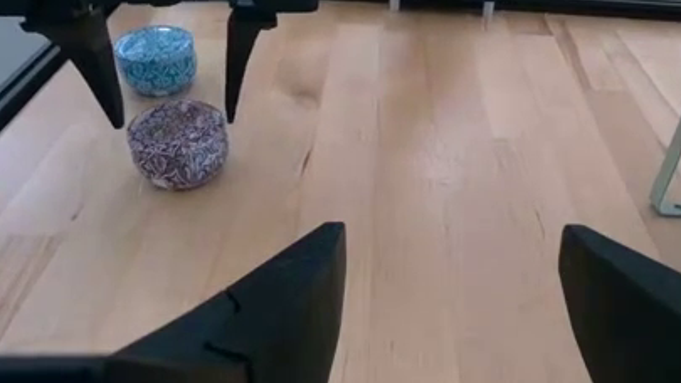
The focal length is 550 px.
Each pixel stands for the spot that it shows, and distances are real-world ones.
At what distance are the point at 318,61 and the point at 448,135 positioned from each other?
0.158m

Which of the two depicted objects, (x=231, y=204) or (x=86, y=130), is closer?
(x=231, y=204)

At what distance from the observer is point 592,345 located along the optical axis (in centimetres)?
8.9

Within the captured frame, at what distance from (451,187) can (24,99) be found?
35.7cm

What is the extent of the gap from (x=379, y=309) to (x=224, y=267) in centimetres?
9.6

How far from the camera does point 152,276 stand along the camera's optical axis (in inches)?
13.19

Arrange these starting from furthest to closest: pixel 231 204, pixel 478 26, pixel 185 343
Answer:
pixel 478 26
pixel 231 204
pixel 185 343

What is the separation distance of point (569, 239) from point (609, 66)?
493 mm

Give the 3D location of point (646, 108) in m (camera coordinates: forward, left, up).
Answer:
(0.459, -0.277, 0.075)

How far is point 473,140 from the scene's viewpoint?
42.8cm

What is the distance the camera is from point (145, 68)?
0.449 meters

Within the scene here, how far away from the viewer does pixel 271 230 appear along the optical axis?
36.0 cm

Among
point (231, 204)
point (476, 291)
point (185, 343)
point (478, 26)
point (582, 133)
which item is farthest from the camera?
point (478, 26)

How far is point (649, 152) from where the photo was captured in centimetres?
41.5

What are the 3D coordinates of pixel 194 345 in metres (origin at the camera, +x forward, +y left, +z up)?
(0.064, 0.016, -0.017)

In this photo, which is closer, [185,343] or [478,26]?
[185,343]

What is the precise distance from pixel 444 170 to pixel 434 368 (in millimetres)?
159

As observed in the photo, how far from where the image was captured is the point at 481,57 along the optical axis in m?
0.524

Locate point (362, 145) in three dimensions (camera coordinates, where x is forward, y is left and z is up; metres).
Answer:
(0.423, -0.018, 0.036)

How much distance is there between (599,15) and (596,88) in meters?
0.170

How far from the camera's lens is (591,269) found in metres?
0.088

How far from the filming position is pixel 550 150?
41.6cm

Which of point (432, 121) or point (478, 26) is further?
point (478, 26)
